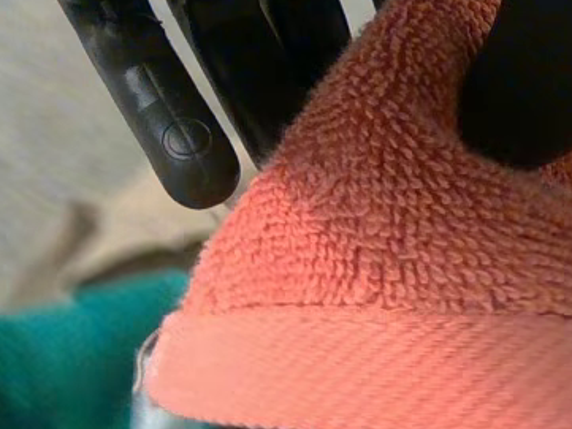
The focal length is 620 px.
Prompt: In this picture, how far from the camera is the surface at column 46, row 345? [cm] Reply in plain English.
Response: The surface at column 46, row 345 lies at roughly 27.5 cm from the camera.

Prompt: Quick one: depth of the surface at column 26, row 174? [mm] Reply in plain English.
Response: The camera is separated from the surface at column 26, row 174 by 618 mm.

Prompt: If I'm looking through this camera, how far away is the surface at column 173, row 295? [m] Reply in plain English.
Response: From the lens, the surface at column 173, row 295 is about 0.336 m away.

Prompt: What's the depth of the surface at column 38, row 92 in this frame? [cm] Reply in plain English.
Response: The distance from the camera to the surface at column 38, row 92 is 59.7 cm.

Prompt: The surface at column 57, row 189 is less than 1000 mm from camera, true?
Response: yep

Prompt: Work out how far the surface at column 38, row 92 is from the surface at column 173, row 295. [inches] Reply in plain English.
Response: Measured in 3D, the distance from the surface at column 38, row 92 to the surface at column 173, row 295 is 13.6 in.

